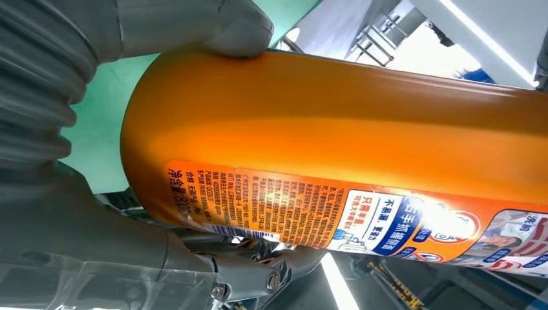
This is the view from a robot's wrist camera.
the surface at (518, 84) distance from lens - 137.7cm
